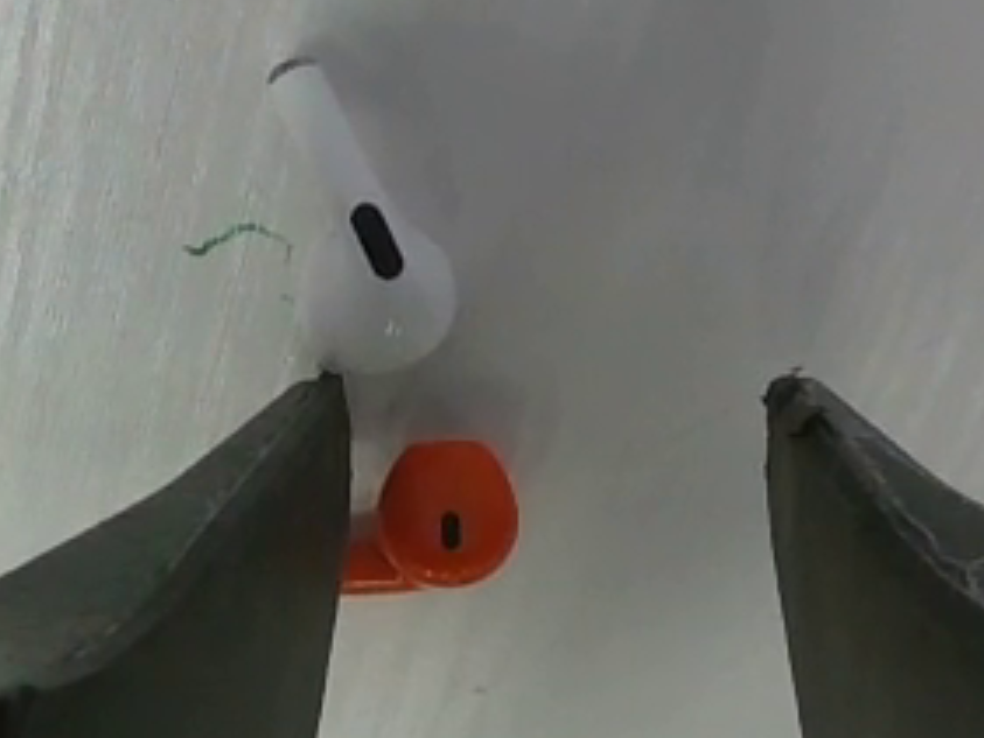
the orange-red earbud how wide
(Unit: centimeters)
1.5 cm.
